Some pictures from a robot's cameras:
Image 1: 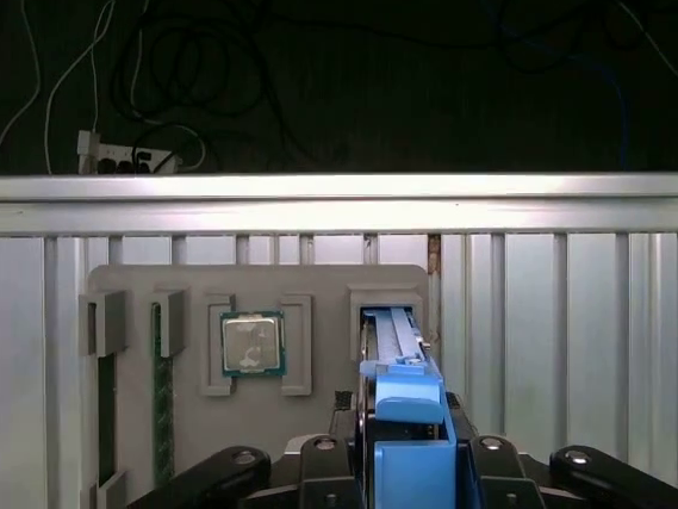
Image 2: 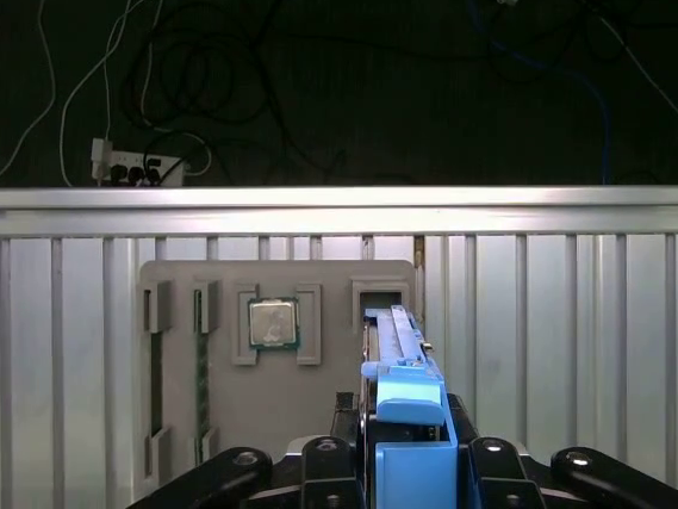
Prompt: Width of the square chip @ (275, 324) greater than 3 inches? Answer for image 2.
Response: No

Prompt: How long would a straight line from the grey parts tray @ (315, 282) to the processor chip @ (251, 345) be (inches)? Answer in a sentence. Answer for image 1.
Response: Measured in 3D, the distance from the grey parts tray @ (315, 282) to the processor chip @ (251, 345) is 2.0 inches.

